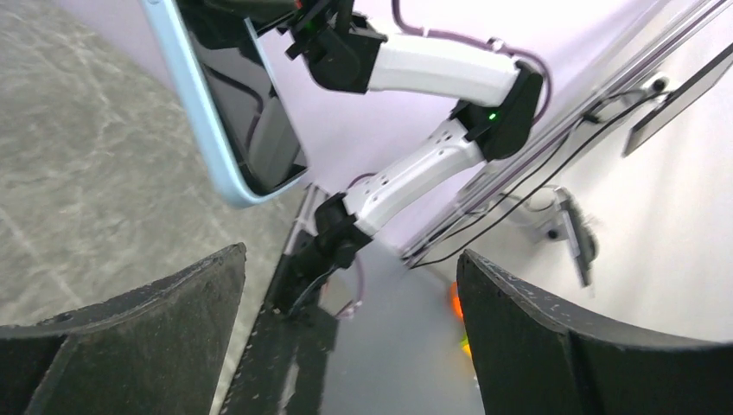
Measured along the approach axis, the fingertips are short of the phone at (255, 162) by 2.9 centimeters.
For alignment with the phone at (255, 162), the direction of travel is left.
